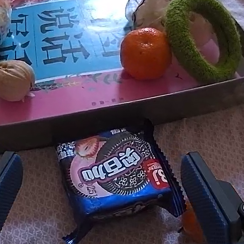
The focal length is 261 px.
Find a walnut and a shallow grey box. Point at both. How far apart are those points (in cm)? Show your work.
Walnut: at (12, 74), depth ≈ 17.1 cm
Shallow grey box: at (75, 131), depth ≈ 15.9 cm
Gap in the image plane ≈ 5.8 cm
Depth gap = 17.1 - 15.9 = 1.2 cm
Total distance = √(gap in the image plane² + depth gap²) = √(5.8² + 1.2²) = 5.9 cm
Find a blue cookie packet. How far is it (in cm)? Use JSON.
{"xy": [117, 177], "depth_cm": 13.2}
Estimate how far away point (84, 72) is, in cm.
20.9
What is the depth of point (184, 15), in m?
0.183
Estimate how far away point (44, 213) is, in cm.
14.0
